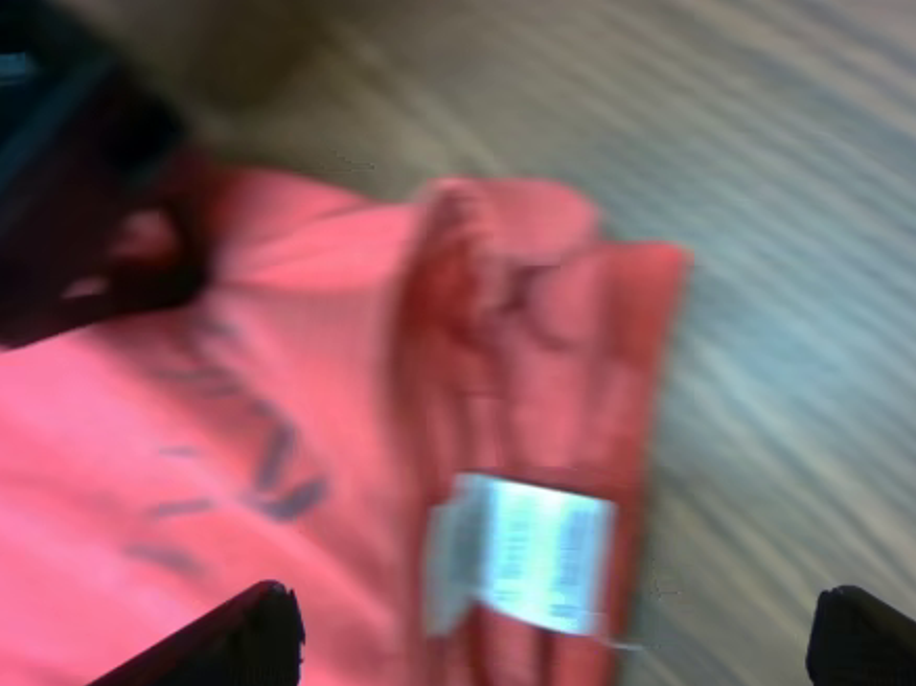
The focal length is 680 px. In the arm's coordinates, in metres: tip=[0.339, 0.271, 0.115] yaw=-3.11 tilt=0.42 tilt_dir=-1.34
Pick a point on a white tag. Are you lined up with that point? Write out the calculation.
White tag: at (548, 528)
Spot straight below the gripper: (588, 479)
Error right in the image ≈ -0.011 m
Error up in the image ≈ -0.013 m
Image right, in the arm's axes = (cos(yaw), sin(yaw)) = (cos(-3.11), sin(-3.11)) = (-1.000, -0.032)
Image up, in the arm's axes = (-sin(yaw), cos(yaw)) = (0.032, -1.000)
Move = error right × image right + error up × image up = -0.011 × (-1.000, -0.032) + (-0.013) × (0.032, -1.000) = (0.011, 0.013) m
Target = tip + move = (0.339, 0.271) + (0.011, 0.013) = (0.350, 0.284) m
Distance to move = √(0.011² + 0.013²) = 0.017 m
Lined up (within 0.02 m)? 0.017 < 0.02, so yes
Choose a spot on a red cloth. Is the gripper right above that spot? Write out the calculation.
Red cloth: at (214, 446)
Spot straight below the gripper: (588, 479)
Error right in the image ≈ -0.102 m
Error up in the image ≈ 0.012 m
Image right, in the arm's axes = (cos(yaw), sin(yaw)) = (cos(-3.11), sin(-3.11)) = (-1.000, -0.032)
Image up, in the arm's axes = (-sin(yaw), cos(yaw)) = (0.032, -1.000)
Move = error right × image right + error up × image up = -0.102 × (-1.000, -0.032) + 0.012 × (0.032, -1.000) = (0.102, -0.009) m
Target = tip + move = (0.339, 0.271) + (0.102, -0.009) = (0.441, 0.262) m
Distance to move = √(0.102² + (-0.009)²) = 0.102 m
Lined up (within 0.02 m)? 0.102 ≥ 0.02, so no
